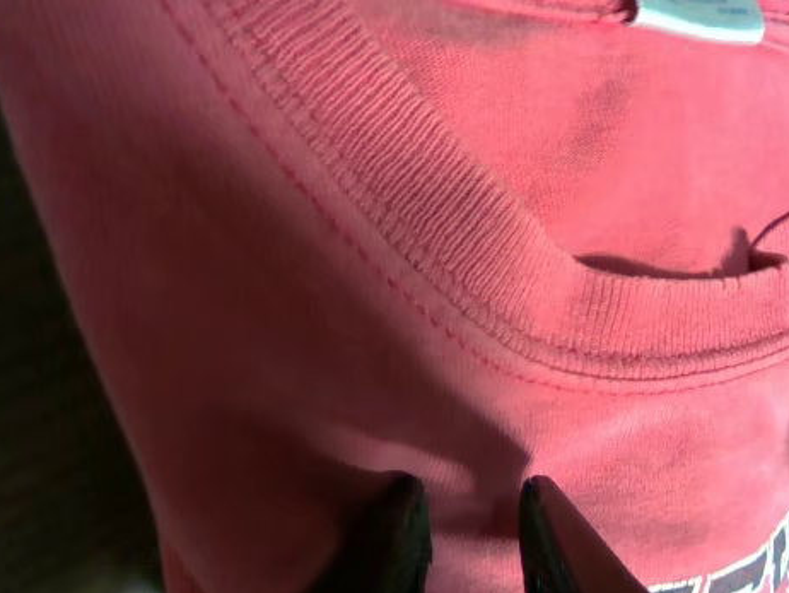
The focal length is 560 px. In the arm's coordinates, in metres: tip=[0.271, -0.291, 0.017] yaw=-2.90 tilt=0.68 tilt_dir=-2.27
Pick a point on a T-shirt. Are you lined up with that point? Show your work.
T-shirt: pixel (472, 238)
Where the gripper would land if it went straight down: (432, 480)
Error right in the image ≈ 0.007 m
Error up in the image ≈ 0.046 m
Image right, in the arm's axes = (cos(yaw), sin(yaw)) = (cos(-2.90), sin(-2.90)) = (-0.971, -0.239)
Image up, in the arm's axes = (-sin(yaw), cos(yaw)) = (0.239, -0.971)
Move = error right × image right + error up × image up = 0.007 × (-0.971, -0.239) + 0.046 × (0.239, -0.971) = (0.004, -0.046) m
Goal = tip + move = (0.271, -0.291) + (0.004, -0.046) = (0.275, -0.337) m
Distance to move = √(0.004² + (-0.046)²) = 0.046 m
Lined up (within 0.02 m)? 0.046 ≥ 0.02, so no
